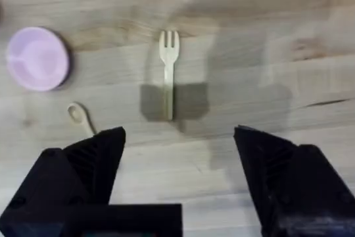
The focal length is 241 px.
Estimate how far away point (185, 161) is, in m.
0.340
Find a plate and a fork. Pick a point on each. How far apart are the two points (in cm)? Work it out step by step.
Plate: at (37, 58), depth ~ 31.1 cm
Fork: at (169, 71), depth ~ 31.0 cm
Gap across the image ~ 17.1 cm
Depth gap = 31.1 - 31.0 = 0.1 cm
Distance = sqrt(gap across the image**2 + depth gap**2) = sqrt(17.1**2 + 0.1**2) = 17.1 cm
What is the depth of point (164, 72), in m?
0.311
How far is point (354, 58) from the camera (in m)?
0.295
